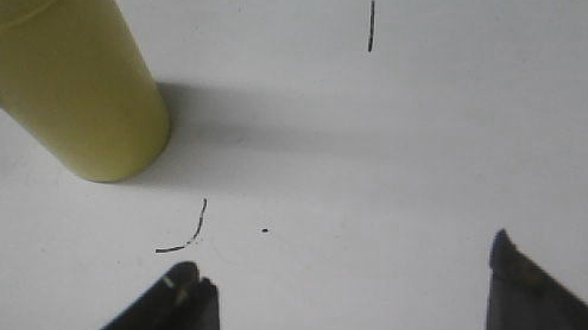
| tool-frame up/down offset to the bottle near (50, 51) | 0.028 m up. |
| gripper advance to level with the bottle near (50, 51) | 0.107 m. |
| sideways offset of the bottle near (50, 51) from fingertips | 0.105 m to the left. |
